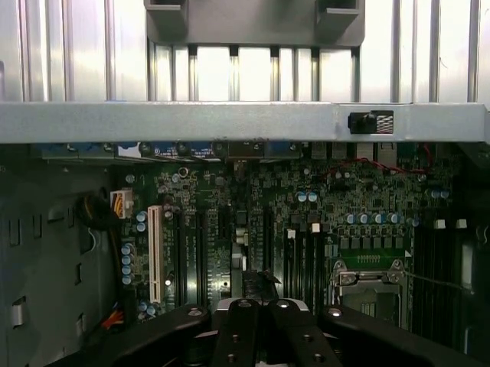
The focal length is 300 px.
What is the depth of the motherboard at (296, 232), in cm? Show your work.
Actual size ≈ 27.4 cm
Edge pixels: (121, 228), (414, 236)
Size in the image = sqrt((414 - 121)^2 + (236 - 228)^2) = 293 px
Distance = focal length * actual size / size in the image = 300 * 27.4 / 293 = 28.1 cm
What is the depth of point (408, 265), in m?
0.285
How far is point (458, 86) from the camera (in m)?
0.299
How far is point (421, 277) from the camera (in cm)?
26.0
